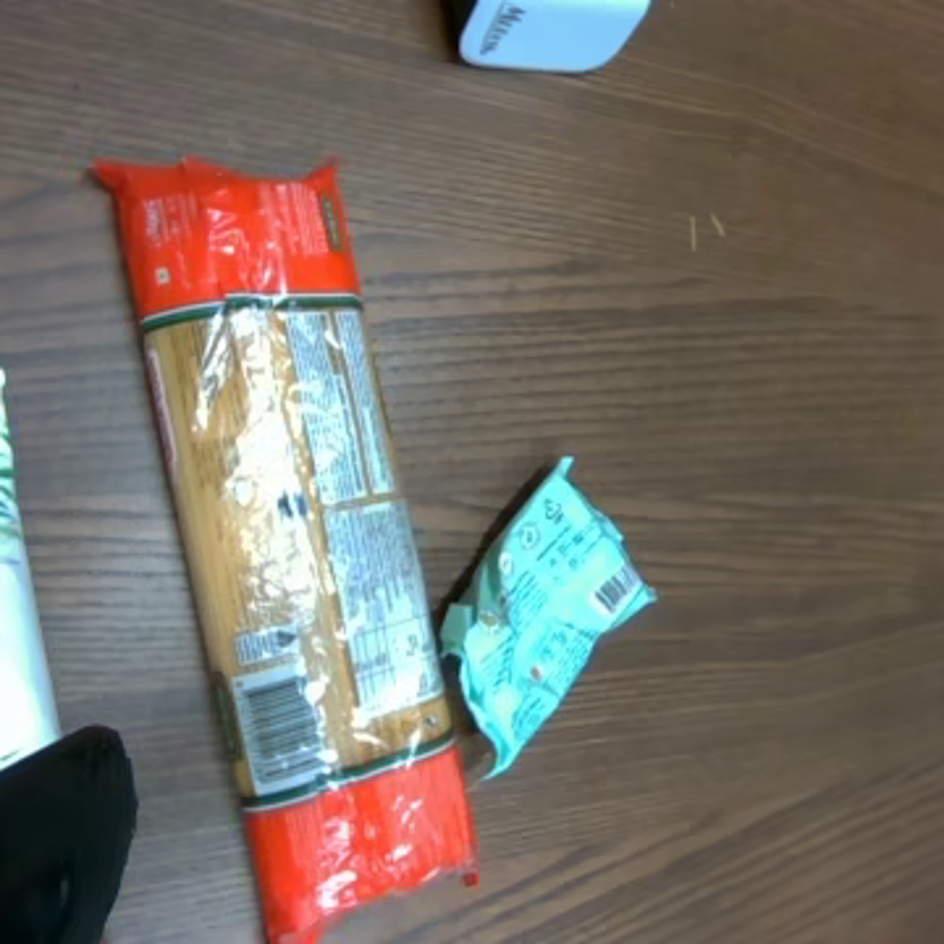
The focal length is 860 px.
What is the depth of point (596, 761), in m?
0.405
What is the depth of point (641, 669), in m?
0.422
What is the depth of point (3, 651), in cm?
27.3
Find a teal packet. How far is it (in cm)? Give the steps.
Position in the image: (554, 591)
Edge pixels: (476, 569), (583, 662)
Apparent size = sqrt((583 - 476)^2 + (662 - 569)^2) = 142 px
Real size: about 6.5 cm
Depth = focal length * real size / apparent size = 860 * 6.5 / 142 = 39.4 cm
